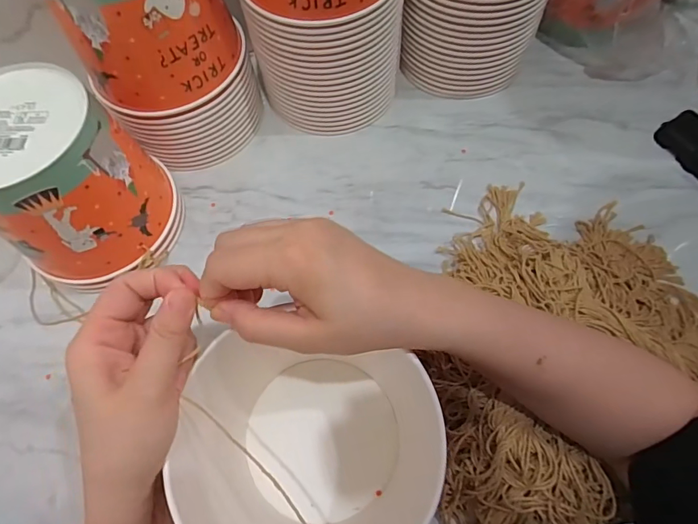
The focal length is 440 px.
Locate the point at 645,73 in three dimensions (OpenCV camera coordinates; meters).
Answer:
(0.366, -0.233, 0.550)

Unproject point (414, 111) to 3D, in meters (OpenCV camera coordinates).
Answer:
(0.080, -0.183, 0.542)

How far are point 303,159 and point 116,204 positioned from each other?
0.670ft

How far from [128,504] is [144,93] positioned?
0.348 meters

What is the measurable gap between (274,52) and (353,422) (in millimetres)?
367

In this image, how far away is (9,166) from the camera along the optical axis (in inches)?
13.50

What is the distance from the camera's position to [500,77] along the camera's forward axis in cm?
53.3

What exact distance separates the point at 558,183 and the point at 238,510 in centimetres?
44.0

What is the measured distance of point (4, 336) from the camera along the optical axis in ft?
1.436

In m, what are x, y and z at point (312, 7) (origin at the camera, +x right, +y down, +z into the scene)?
(-0.032, -0.222, 0.387)

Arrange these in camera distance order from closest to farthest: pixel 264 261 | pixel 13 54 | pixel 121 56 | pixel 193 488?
pixel 264 261 < pixel 193 488 < pixel 121 56 < pixel 13 54

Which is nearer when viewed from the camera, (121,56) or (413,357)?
(413,357)

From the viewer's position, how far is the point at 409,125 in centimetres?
53.6

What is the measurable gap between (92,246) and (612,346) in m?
0.424

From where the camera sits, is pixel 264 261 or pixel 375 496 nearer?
pixel 264 261

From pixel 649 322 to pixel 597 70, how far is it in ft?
1.133

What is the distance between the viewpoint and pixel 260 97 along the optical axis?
546 millimetres

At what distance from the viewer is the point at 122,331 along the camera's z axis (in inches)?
10.01

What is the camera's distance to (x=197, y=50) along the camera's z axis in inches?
16.03

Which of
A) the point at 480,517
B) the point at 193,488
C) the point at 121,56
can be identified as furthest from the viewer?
the point at 121,56

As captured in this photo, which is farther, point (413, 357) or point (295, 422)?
point (295, 422)

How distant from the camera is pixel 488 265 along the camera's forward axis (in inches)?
16.81

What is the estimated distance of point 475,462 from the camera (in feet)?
1.145
